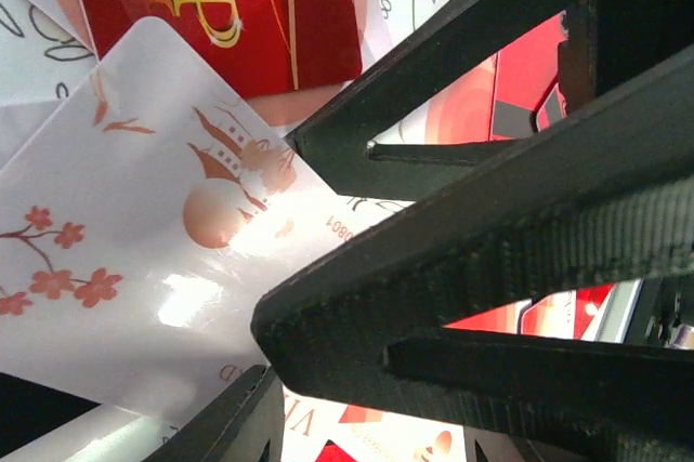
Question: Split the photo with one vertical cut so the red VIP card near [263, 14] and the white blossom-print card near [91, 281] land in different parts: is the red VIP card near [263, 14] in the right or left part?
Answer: right

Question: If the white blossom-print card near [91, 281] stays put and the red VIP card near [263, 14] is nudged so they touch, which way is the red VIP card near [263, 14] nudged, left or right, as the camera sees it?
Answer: left

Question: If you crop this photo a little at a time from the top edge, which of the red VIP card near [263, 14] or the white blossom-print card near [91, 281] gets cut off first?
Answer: the red VIP card

